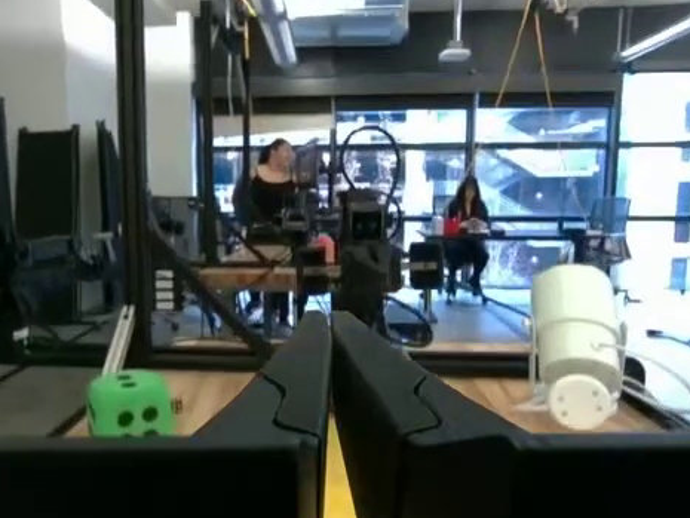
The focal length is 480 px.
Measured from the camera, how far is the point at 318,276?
2.061ft

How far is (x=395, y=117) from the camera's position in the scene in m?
4.787

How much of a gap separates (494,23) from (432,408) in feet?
17.164

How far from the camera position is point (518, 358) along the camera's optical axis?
0.836 metres

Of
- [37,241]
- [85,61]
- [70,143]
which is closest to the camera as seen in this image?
[37,241]

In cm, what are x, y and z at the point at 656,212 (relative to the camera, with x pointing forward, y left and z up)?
(470.4, -279.9, 41.6)

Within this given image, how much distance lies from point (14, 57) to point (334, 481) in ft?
12.487

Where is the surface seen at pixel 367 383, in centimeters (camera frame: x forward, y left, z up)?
(7.4, -0.3, -1.9)

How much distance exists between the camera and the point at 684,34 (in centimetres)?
451.6

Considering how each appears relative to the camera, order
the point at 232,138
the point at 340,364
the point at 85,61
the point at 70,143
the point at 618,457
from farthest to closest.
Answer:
the point at 232,138
the point at 85,61
the point at 70,143
the point at 340,364
the point at 618,457

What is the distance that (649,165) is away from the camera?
15.352 ft

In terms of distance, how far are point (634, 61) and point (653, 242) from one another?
162.8cm

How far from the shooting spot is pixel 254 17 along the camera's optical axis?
156.24 inches

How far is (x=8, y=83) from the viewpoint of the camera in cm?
308.6

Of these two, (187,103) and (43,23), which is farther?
(187,103)

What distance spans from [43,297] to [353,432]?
0.932 m

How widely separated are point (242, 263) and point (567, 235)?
3.773 meters

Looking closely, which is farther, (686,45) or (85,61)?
(686,45)

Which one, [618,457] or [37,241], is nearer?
[618,457]

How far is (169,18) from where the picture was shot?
3636 millimetres

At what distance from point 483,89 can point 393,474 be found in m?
5.042

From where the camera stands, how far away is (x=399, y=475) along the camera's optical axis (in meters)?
0.062

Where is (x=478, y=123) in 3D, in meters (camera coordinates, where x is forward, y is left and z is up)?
(4.739, -1.243, 1.275)
